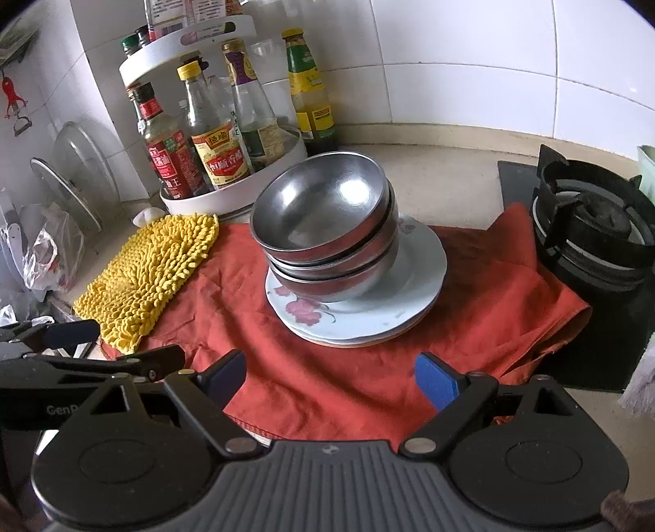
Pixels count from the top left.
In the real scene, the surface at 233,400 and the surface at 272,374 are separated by 4.2 centimetres, point to point.
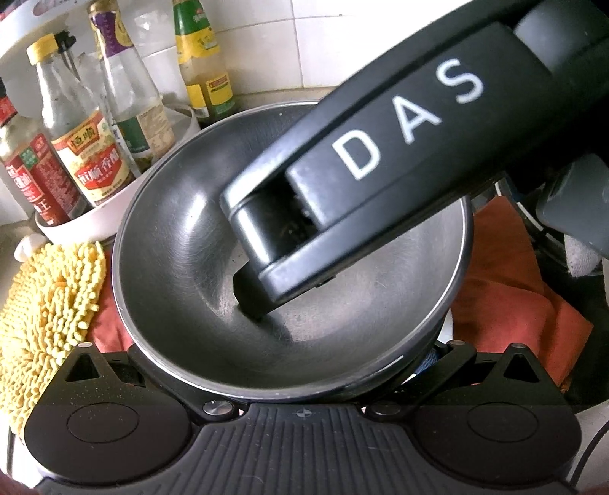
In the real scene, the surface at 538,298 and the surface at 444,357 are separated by 14.7 centimetres, point to point.
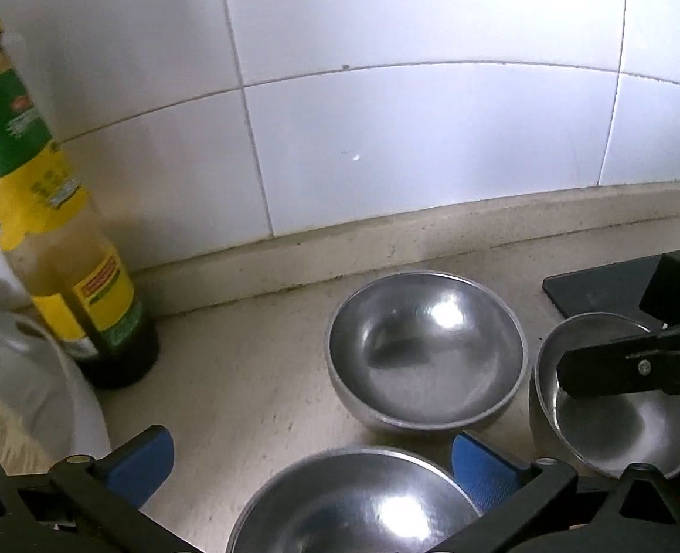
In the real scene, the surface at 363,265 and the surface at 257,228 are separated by 9.0 centimetres, point to point.
